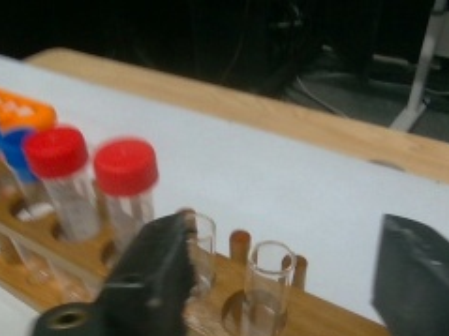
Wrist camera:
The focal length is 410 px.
**Estimate the distance between the camera and the red cap at (124,162).**
13 centimeters.

**I'm curious how wide the red cap at (124,162) is.**
2 centimeters.

